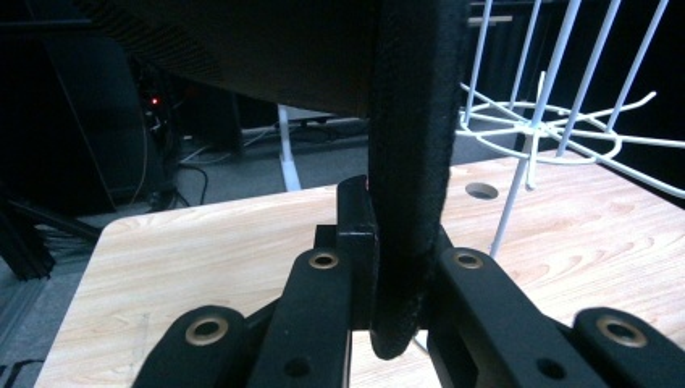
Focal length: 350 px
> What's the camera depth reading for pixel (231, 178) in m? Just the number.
1.69
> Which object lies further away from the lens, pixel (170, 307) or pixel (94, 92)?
pixel (94, 92)
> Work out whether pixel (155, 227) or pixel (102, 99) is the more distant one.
pixel (102, 99)
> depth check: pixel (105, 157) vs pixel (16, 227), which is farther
pixel (105, 157)
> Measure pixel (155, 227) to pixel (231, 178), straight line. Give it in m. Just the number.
1.25
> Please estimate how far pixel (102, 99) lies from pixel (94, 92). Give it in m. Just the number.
0.03
